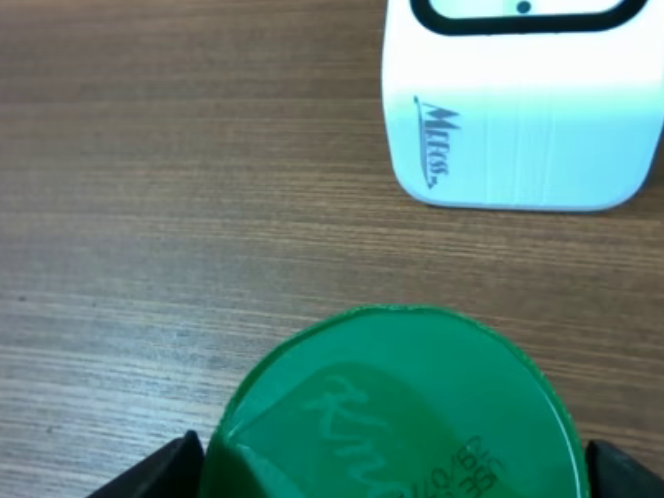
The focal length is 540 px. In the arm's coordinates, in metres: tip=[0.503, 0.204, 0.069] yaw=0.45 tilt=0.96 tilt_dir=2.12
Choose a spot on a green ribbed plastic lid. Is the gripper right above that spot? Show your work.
Green ribbed plastic lid: at (394, 454)
Going straight down, the gripper lands at: (391, 465)
Offset right in the image ~ 0.002 m
Offset up in the image ~ 0.000 m
Image right, in the arm's axes = (cos(yaw), sin(yaw)) = (cos(0.45), sin(0.45)) = (0.900, 0.435)
Image up, in the arm's axes = (-sin(yaw), cos(yaw)) = (-0.435, 0.900)
Move = offset right * image right + offset up * image up = 0.002 * (0.900, 0.435) + 0.000 * (-0.435, 0.900) = (0.002, 0.001) m
Goal = tip + move = (0.503, 0.204) + (0.002, 0.001) = (0.505, 0.205) m
Distance to move = sqrt(0.002**2 + 0.001**2) = 0.002 m
Lined up (within 0.02 m)? 0.002 < 0.02, so yes
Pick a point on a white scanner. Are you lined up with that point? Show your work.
White scanner: at (531, 55)
Going straight down, the gripper lands at: (391, 465)
Offset right in the image ~ 0.040 m
Offset up in the image ~ 0.123 m
Image right, in the arm's axes = (cos(yaw), sin(yaw)) = (cos(0.45), sin(0.45)) = (0.900, 0.435)
Image up, in the arm's axes = (-sin(yaw), cos(yaw)) = (-0.435, 0.900)
Move = offset right * image right + offset up * image up = 0.040 * (0.900, 0.435) + 0.123 * (-0.435, 0.900) = (-0.018, 0.128) m
Goal = tip + move = (0.503, 0.204) + (-0.018, 0.128) = (0.485, 0.332) m
Distance to move = sqrt((-0.018)**2 + 0.128**2) = 0.129 m
Lined up (within 0.02 m)? 0.129 >= 0.02, so no
